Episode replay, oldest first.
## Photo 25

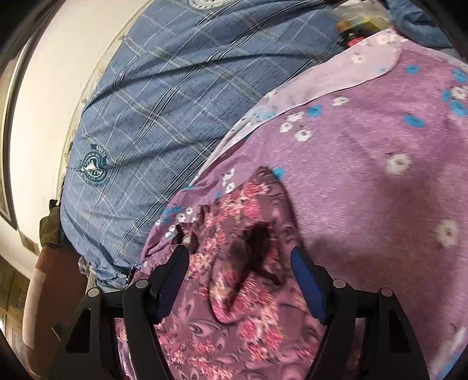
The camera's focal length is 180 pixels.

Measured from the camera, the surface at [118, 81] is 10 in away.
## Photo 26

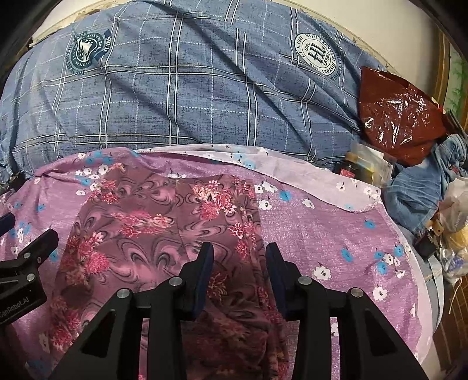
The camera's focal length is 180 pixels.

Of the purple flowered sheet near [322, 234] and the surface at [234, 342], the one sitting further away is the purple flowered sheet near [322, 234].
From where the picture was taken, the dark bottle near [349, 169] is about 15 in away.
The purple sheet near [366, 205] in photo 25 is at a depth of 5 in.
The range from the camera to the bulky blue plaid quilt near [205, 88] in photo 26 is 11 in.
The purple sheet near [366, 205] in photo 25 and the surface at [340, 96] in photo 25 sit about 6 in from each other.
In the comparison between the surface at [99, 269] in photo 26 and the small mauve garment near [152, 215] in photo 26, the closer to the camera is the surface at [99, 269] in photo 26.
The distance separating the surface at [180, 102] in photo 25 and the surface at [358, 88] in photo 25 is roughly 12 in.
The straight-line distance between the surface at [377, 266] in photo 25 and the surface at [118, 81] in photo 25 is 20 in.
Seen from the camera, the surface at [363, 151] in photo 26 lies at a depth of 14 in.
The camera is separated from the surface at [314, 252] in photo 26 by 8 in.
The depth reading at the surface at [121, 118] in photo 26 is 11 in.
